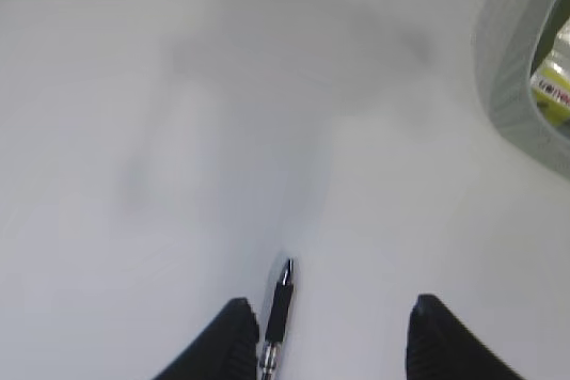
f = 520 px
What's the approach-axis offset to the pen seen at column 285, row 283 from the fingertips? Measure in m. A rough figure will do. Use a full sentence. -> Projected onto the approach axis, the distance from the fingertips to the pen seen at column 285, row 283 comes to 0.18m.
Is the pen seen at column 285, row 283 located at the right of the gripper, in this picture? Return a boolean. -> false
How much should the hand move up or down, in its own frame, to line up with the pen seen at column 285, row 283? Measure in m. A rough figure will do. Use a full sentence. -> The TCP, moving up or down in the gripper's own frame to center on the pen seen at column 285, row 283, needs to go 0.11m down.
